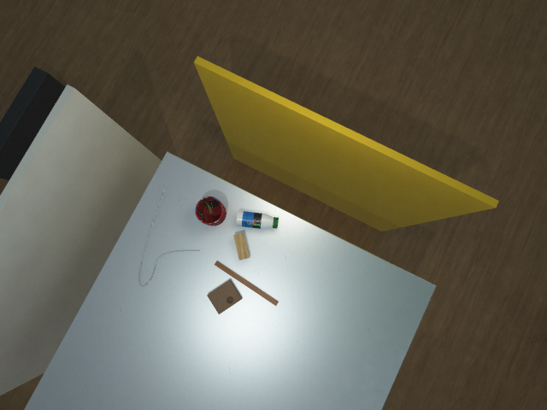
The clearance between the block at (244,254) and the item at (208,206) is 4.8 cm.
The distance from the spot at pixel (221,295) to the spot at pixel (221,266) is 7.7 cm.
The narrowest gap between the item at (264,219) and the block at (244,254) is 1.6 cm.
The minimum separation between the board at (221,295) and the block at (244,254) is 5.8 cm.
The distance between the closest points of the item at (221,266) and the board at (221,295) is 0.9 cm.
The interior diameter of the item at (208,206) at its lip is 6.5 cm.
